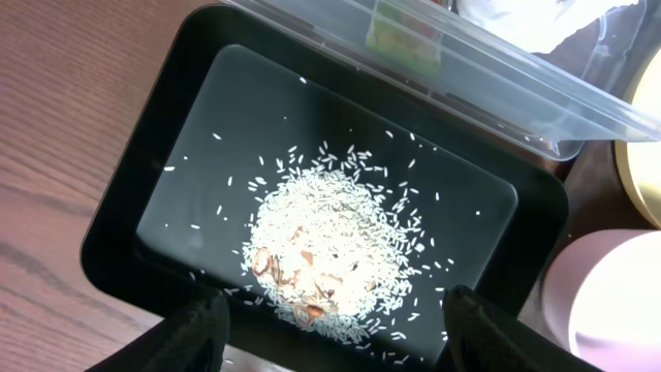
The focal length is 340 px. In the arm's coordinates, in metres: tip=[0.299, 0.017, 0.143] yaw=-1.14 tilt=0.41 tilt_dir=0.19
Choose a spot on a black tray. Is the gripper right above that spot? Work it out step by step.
Black tray: pixel (228, 92)
Spot straight below the gripper: (311, 221)
Error right in the picture ≈ -0.057 m
Error up in the picture ≈ 0.090 m
Picture right, in the arm's axes = (cos(yaw), sin(yaw)) = (cos(-1.14), sin(-1.14)) = (0.418, -0.909)
Picture up, in the arm's axes = (-sin(yaw), cos(yaw)) = (0.909, 0.418)
Move = error right × picture right + error up × picture up = -0.057 × (0.418, -0.909) + 0.090 × (0.909, 0.418) = (0.058, 0.089) m
New position = tip + move = (0.299, 0.017) + (0.058, 0.089) = (0.357, 0.106) m
Distance to move = √(0.058² + 0.089²) = 0.106 m
Lined up (within 0.02 m)? 0.106 ≥ 0.02, so no
